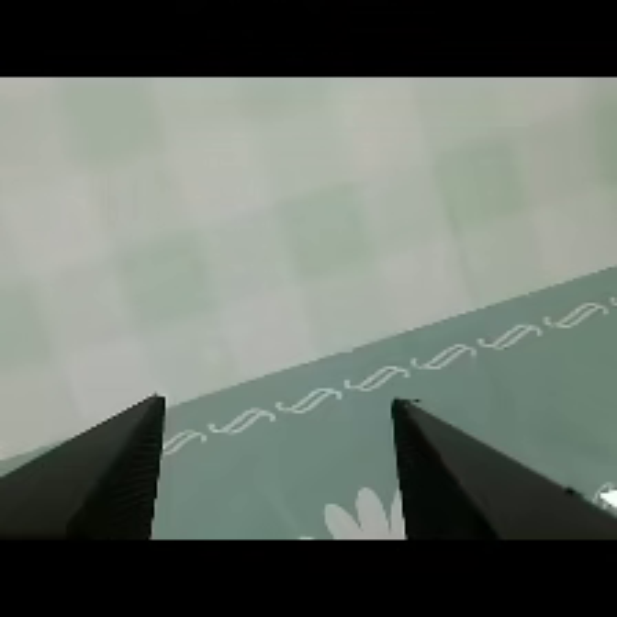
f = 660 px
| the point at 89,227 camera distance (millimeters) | 302 |
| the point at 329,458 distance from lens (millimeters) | 324 |
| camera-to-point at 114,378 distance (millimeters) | 312 |
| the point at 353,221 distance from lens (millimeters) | 310 |
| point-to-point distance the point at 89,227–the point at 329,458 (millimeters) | 158 |
